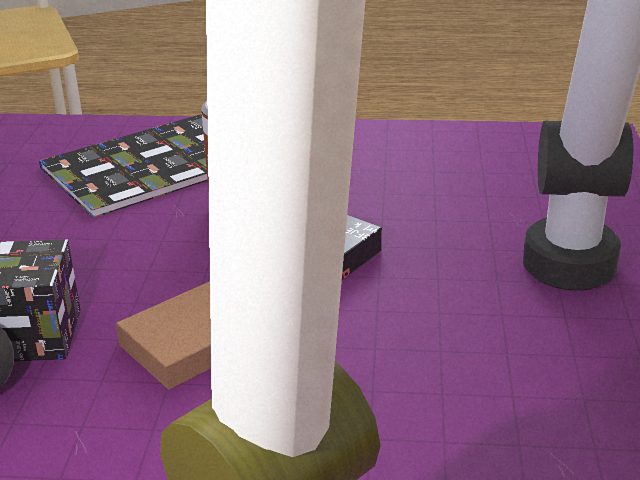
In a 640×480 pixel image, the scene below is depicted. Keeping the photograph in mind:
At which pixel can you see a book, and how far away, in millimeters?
(132,167), 1094 millimeters

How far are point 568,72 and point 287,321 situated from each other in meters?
3.118

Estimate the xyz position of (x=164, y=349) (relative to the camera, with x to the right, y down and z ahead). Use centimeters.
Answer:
(-12.5, 8.8, 78.1)

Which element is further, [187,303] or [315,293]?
[187,303]

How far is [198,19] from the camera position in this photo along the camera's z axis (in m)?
3.878

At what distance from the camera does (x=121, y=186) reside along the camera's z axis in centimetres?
105.5

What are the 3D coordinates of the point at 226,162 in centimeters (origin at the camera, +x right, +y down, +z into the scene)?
(-3.3, -2.8, 34.6)

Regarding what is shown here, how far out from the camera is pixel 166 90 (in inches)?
127.76

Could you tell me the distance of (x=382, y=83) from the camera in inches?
128.39

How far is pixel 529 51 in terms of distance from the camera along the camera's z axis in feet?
11.466

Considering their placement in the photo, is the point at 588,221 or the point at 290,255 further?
the point at 588,221

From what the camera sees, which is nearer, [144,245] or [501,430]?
[501,430]

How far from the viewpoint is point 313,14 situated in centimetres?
30.7

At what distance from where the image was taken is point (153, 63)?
11.367 ft

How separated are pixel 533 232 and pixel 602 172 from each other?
102mm

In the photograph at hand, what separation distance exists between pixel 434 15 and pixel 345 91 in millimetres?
3658

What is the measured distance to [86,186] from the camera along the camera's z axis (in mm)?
1057

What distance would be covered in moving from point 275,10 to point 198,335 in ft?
1.710
